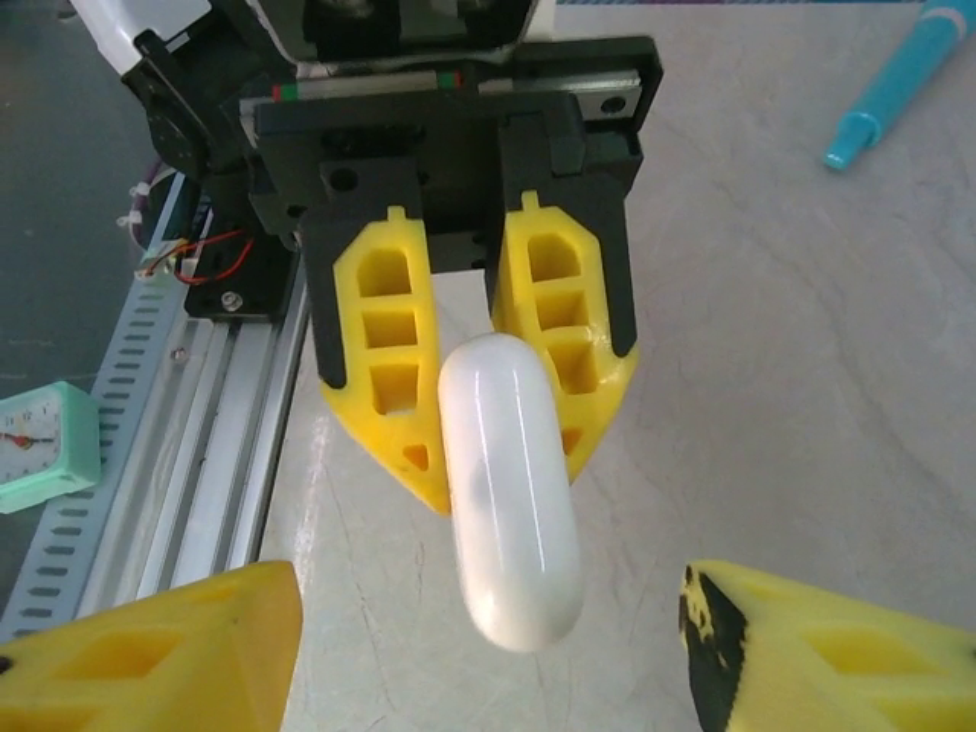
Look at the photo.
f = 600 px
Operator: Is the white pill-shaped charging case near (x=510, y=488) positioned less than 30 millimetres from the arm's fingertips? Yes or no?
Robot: Yes.
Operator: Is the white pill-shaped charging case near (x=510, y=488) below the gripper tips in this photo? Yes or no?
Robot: No.
